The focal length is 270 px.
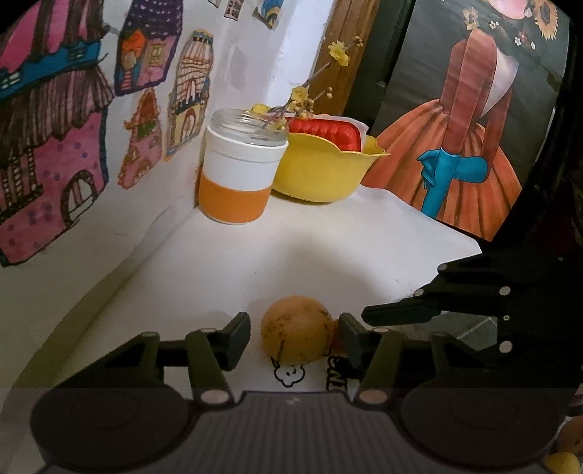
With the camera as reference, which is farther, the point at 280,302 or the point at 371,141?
the point at 371,141

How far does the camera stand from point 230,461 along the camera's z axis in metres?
0.037

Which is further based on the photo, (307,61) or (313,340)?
(307,61)

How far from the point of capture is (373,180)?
742 mm

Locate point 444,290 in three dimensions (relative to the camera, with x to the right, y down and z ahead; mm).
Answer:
(97, 24, 153)

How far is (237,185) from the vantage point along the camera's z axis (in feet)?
0.822

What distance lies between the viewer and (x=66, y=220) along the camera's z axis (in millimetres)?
92

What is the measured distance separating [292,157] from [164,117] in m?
0.177

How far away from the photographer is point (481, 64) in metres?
0.482

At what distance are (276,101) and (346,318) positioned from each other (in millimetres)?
450

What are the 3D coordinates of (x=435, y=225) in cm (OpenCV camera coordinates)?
(27.8, -5.3, 47.4)

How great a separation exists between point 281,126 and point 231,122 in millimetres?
51

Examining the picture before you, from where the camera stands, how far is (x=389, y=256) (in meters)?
0.325

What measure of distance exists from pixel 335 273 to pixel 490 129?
0.754 metres

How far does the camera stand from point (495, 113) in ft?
1.825

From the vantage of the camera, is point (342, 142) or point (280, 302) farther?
point (342, 142)

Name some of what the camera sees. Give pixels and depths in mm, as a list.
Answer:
- yellow-orange round fruit (297, 330): 153 mm
- yellow bowl (321, 179): 324 mm
- dark poster (473, 109): 567 mm

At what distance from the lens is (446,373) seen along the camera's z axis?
6.4 cm
